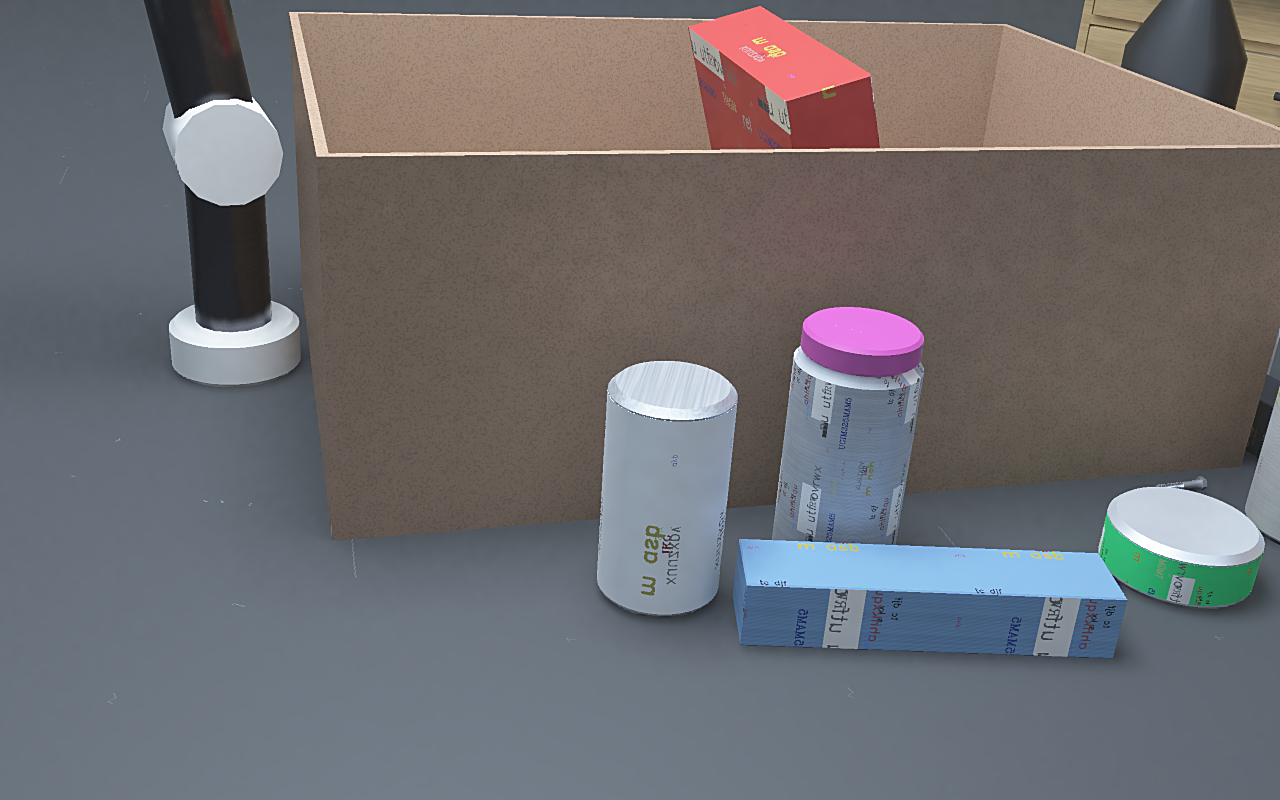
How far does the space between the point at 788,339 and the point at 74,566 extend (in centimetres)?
41.0

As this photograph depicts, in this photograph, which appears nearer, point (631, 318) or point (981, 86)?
point (631, 318)

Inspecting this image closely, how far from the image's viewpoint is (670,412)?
25.96 inches

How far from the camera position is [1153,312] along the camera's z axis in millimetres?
842

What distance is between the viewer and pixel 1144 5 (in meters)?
1.888

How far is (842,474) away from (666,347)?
0.409 ft

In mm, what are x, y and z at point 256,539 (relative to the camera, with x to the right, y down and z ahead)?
(-214, 78, 757)

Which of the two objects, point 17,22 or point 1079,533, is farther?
point 17,22

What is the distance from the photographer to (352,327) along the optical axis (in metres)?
0.710

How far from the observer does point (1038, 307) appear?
818 millimetres

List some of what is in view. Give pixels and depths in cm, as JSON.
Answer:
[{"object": "box", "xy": [926, 599], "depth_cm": 68.5}]

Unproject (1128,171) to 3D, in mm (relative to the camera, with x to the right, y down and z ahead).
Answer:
(286, -134, 793)

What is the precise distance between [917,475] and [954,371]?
7.2 cm

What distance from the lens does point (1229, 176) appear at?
2.667ft

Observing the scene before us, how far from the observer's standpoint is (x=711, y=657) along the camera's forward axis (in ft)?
2.242

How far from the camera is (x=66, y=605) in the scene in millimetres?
690

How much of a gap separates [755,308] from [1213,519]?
0.945ft
